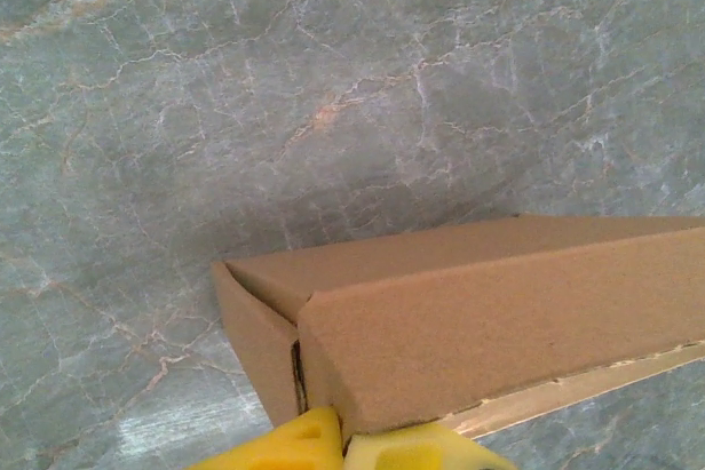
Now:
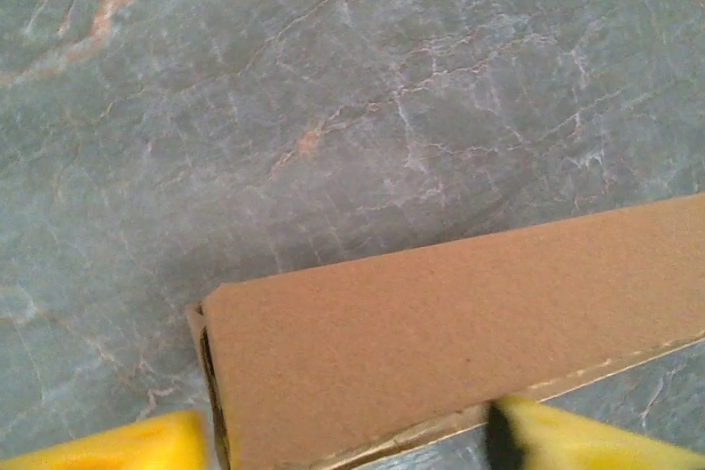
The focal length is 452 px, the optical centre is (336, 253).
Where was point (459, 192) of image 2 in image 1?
[466, 173]
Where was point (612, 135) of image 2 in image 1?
[619, 119]
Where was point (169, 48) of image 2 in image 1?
[184, 5]
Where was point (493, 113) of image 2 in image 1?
[509, 92]
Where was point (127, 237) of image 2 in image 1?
[139, 210]
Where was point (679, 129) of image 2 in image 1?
[682, 115]
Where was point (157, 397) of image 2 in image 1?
[168, 363]
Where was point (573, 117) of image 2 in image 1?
[585, 99]
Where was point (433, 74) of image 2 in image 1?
[455, 48]
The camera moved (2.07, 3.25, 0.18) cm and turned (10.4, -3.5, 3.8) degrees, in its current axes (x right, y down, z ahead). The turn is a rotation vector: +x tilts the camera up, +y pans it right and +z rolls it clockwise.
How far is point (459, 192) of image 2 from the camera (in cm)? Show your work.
Match in image 1: (466, 173)
Lens distortion: small
Without the rotation = (466, 173) rotated by (-10.4, 3.5, -3.8) degrees = (491, 246)
Disparity in y = 246 - 192 = 54 px
Pixels from centre = 246 - 253 = -7 px
Depth = (focal length * move down - pixels from centre * move ahead) / disparity = (452 * 3.25 - (-7) * 0.18) / 54 = (1469 - (-1.26)) / 54 = 1470.26 / 54 = 27.2 cm
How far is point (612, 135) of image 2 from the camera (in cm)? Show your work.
Match in image 1: (619, 119)
Lens distortion: small
Without the rotation = (619, 119) rotated by (-10.4, 3.5, -3.8) degrees = (639, 182)
Disparity in y = 182 - 135 = 47 px
Pixels from centre = 182 - 253 = -71 px
Depth = (focal length * move down - pixels from centre * move ahead) / disparity = (452 * 3.25 - (-71) * 0.18) / 47 = (1469 - (-12.78)) / 47 = 1481.78 / 47 = 31.5 cm
